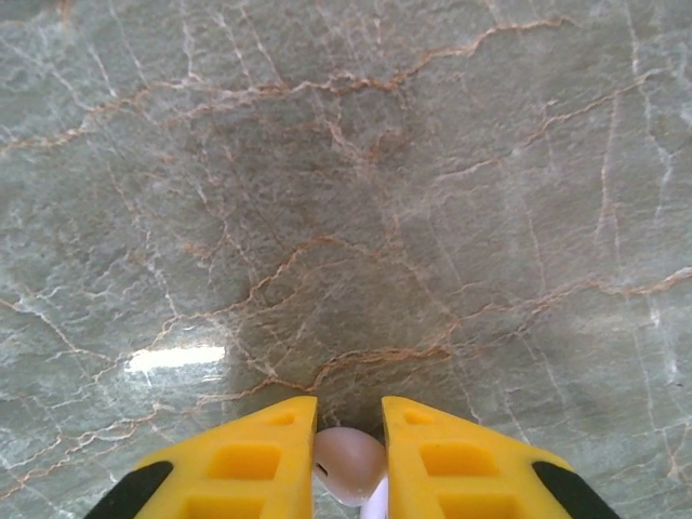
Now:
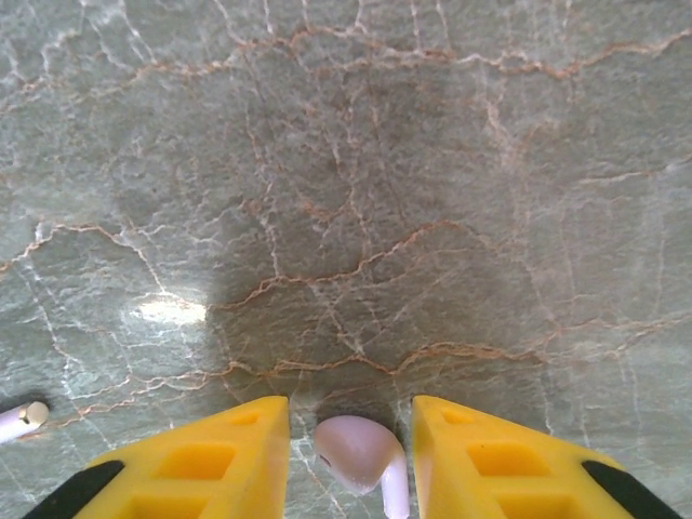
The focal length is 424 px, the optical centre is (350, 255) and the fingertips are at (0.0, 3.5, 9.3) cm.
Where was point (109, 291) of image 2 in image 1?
[22, 357]
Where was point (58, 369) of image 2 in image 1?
out of view
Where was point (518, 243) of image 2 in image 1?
[394, 246]
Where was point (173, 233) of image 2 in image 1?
[69, 292]
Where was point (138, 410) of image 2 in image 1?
[76, 467]
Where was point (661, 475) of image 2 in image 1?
[598, 444]
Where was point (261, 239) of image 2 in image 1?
[152, 284]
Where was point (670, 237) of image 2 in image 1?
[536, 215]
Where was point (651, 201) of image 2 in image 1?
[508, 185]
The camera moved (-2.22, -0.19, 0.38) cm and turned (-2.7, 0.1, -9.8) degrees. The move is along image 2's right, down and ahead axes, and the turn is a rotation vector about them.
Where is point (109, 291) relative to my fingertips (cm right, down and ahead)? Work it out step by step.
Match in image 1: (22, 357)
Lens distortion: small
Corrected for the turn = (22, 357) rotated by (2.7, -0.1, 9.8) degrees = (12, 280)
Shift in x = 12 − 109 = -97 px
Pixels from centre = 12 − 350 = -338 px
Depth = (focal length × move right − pixels from centre × move ahead) ÷ shift = (424 × (-2.22) − (-338) × 0.38) ÷ (-97) = (-941.28 − (-128.44)) ÷ (-97) = -812.84 ÷ (-97) = 8.4 cm
Right of the camera = (x − centre x) × depth ÷ focal length = (109 − 350) × 8.4 ÷ 424 = -4.8 cm
Down from the camera = (y − centre y) × depth ÷ focal length = (291 − 255) × 8.4 ÷ 424 = 0.7 cm
Offset = (right, down, depth) − fingertips = (-4.8, 0.7, 8.4) − (0.0, 3.5, 9.3) = (-4.8, -2.8, -0.9) cm
Between the fingers? no
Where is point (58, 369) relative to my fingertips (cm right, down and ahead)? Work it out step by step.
Match in image 1: out of view, so can't triangulate
Estimated depth ≈ 8.9 cm
Right of the camera = (x − centre x) × depth ÷ focal length = (58 − 350) × 8.9 ÷ 424 = -6.1 cm
Down from the camera = (y − centre y) × depth ÷ focal length = (369 − 255) × 8.9 ÷ 424 = 2.4 cm
Offset = (right, down, depth) − fingertips = (-6.1, 2.4, 8.9) − (0.0, 3.5, 9.3) = (-6.1, -1.1, -0.4) cm
Between the fingers? no
